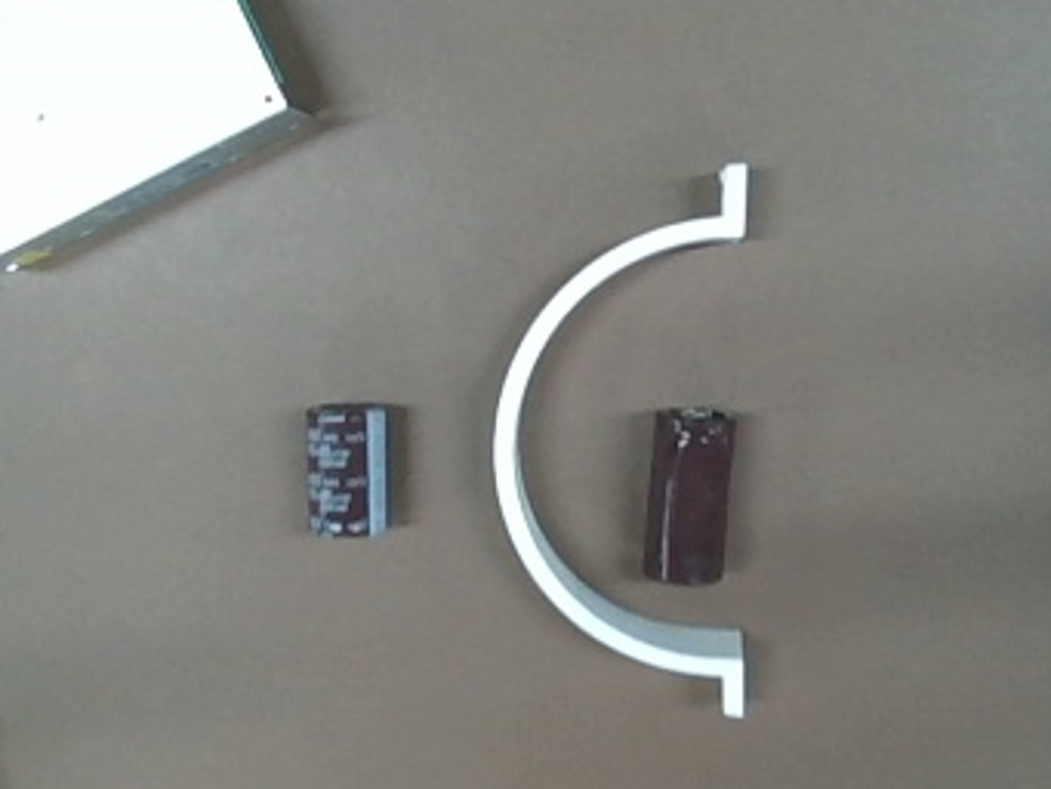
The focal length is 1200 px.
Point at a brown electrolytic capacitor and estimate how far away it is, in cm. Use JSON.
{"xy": [691, 439], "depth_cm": 42.1}
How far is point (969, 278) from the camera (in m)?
0.432
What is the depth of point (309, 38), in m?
0.427
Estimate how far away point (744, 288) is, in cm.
43.7
